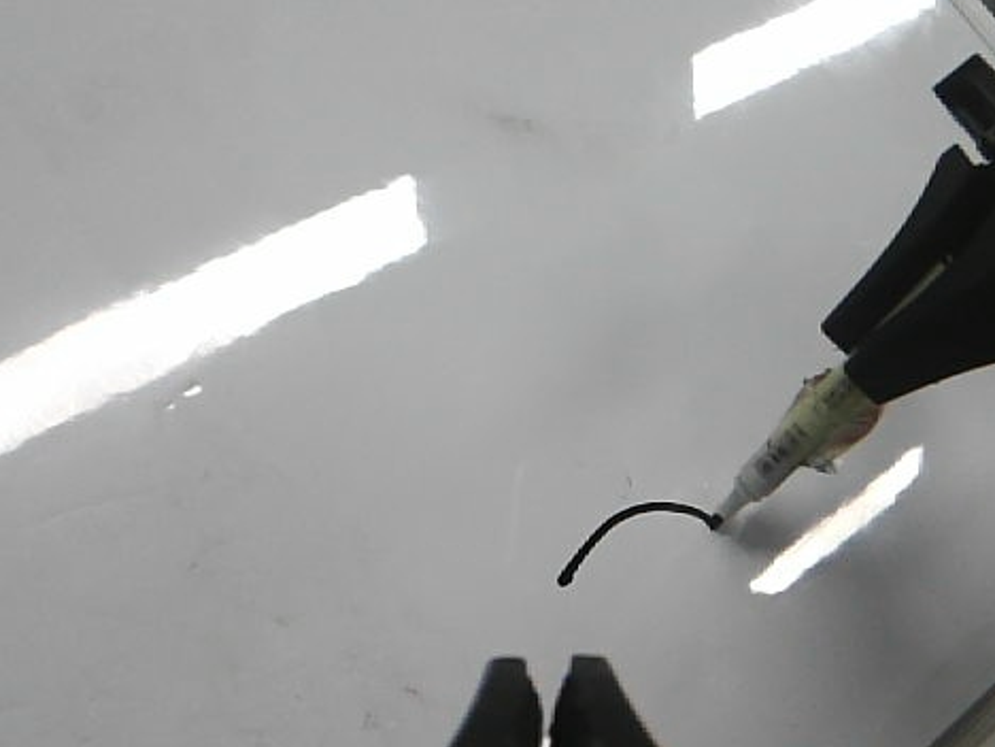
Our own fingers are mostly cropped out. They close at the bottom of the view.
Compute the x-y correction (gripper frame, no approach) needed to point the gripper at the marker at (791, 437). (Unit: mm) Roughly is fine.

right 90 millimetres, then down 57 millimetres

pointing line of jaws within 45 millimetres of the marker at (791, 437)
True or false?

false

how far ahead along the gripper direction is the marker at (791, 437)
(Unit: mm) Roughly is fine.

roughly 244 millimetres

